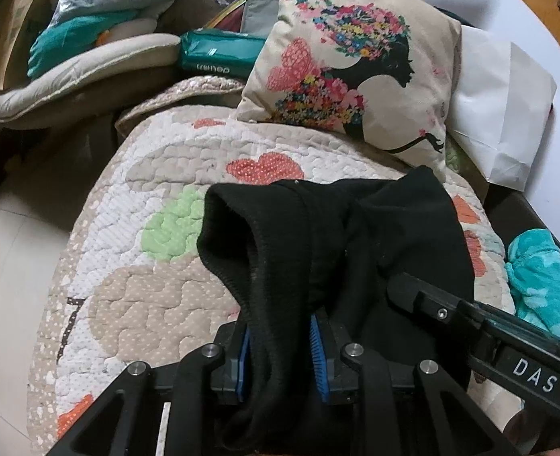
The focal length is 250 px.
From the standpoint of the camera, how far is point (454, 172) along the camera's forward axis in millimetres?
436

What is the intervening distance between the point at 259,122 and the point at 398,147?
224 mm

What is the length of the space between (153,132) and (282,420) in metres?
0.353

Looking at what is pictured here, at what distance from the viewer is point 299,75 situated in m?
0.304

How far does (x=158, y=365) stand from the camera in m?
0.136

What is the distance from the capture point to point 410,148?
13.50 inches

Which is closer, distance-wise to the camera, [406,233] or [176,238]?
[406,233]

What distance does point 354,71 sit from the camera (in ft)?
0.960

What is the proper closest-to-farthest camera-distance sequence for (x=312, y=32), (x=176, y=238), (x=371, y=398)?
(x=371, y=398)
(x=176, y=238)
(x=312, y=32)

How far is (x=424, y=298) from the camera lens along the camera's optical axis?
107 millimetres

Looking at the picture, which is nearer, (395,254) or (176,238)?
(395,254)

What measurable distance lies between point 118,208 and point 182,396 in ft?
0.710

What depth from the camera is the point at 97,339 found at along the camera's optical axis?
13.3cm

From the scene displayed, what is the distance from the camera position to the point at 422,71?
0.968 feet

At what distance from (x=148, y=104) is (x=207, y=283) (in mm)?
323

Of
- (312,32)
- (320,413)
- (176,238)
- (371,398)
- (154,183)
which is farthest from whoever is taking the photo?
(312,32)

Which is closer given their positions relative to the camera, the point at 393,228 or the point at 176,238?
the point at 393,228

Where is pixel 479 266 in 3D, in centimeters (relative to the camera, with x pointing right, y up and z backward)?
(31.4, -5.7, -29.1)

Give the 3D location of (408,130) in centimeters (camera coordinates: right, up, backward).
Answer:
(19.9, 15.4, -32.6)

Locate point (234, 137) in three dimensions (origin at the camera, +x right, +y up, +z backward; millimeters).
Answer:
(-60, 120, -306)

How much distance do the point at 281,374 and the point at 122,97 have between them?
1.512ft

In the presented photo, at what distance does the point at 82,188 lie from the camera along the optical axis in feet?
1.991

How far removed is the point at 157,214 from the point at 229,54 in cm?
32.5
